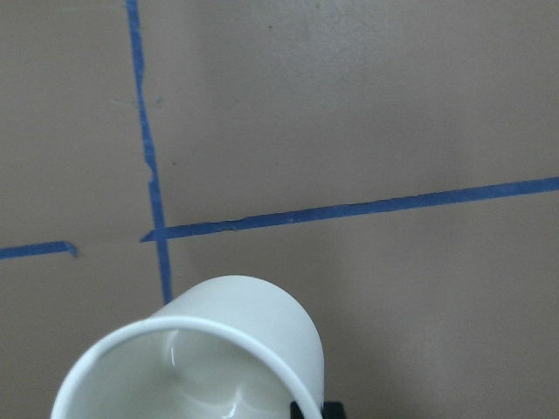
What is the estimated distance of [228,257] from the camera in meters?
0.338

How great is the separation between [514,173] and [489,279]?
8.4 cm

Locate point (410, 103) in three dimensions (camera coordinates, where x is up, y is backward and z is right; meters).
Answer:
(0.082, -0.317, 0.102)

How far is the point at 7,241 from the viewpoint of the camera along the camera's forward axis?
36.4 centimetres

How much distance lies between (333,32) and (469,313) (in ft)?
0.809

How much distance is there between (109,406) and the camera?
164 mm

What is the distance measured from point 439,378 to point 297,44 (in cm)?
29.0

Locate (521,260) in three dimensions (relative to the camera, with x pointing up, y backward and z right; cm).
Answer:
(-4.0, -30.9, 18.5)

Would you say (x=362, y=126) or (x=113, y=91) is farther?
(x=113, y=91)

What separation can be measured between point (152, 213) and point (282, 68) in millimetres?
163

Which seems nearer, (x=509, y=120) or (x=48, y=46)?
(x=509, y=120)

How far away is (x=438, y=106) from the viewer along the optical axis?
0.314 m

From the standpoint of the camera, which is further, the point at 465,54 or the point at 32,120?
the point at 32,120

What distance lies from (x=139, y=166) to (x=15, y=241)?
0.446 ft

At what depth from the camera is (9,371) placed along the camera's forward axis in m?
0.366

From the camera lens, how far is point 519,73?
306 millimetres

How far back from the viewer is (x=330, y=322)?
1.075ft

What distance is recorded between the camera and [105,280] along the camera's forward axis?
13.87 inches

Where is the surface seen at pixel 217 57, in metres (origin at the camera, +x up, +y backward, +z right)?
(0.126, -0.336, -0.053)

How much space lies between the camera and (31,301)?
362 mm

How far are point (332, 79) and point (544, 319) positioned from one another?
247mm
